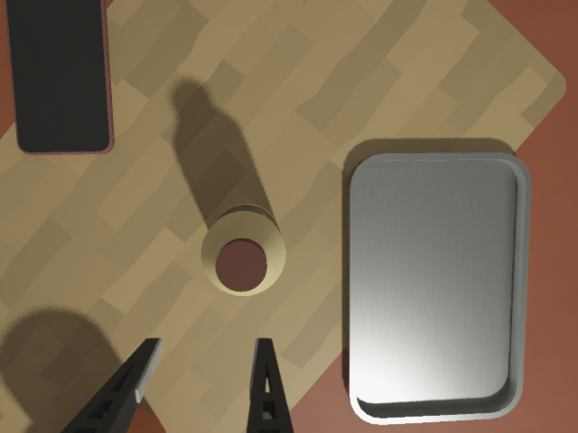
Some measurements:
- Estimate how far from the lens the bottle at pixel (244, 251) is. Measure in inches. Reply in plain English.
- Relative to the camera, the bottle at pixel (244, 251) sits at a depth of 9.9 inches.
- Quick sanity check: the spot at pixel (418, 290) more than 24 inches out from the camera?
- no
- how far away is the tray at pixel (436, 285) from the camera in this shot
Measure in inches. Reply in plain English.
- Relative to the camera, the tray at pixel (436, 285) sits at a depth of 15.3 inches.
